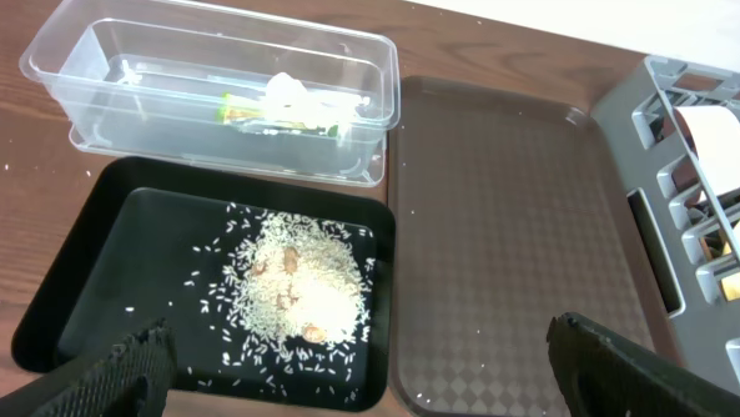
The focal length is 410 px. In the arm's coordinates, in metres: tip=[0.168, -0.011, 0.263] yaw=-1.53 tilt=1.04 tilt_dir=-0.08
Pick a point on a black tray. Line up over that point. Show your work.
Black tray: pixel (159, 210)
Going straight down, the gripper lands at: (287, 416)
Error right in the picture ≈ -0.140 m
Error up in the picture ≈ 0.172 m
Picture right, in the arm's axes = (cos(yaw), sin(yaw)) = (cos(-1.53), sin(-1.53)) = (0.041, -0.999)
Picture up, in the arm's axes = (-sin(yaw), cos(yaw)) = (0.999, 0.041)
Move = error right × picture right + error up × picture up = -0.140 × (0.041, -0.999) + 0.172 × (0.999, 0.041) = (0.166, 0.147) m
New position = tip + move = (0.168, -0.011) + (0.166, 0.147) = (0.334, 0.136) m
Length of the move = √(0.166² + 0.147²) = 0.222 m
Lined up already (within 0.02 m)? 0.222 ≥ 0.02, so no
